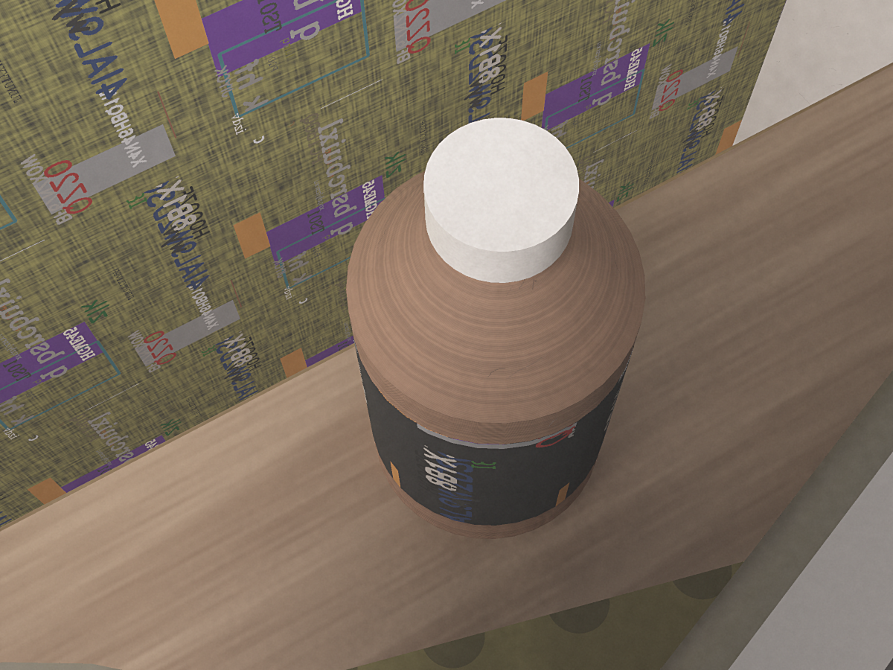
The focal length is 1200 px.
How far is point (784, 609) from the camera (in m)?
0.117
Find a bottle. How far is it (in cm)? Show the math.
Location: (493, 329)
Endpoints: (347, 281), (625, 372)
Apparent span = √((625 - 347)² + (372 - 281)²) = 293 px
Actual span ≈ 6.5 cm
Depth = focal length × actual span / apparent span = 1200 × 6.5 / 293 = 26.6 cm
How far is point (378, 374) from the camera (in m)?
0.264
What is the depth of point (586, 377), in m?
0.257
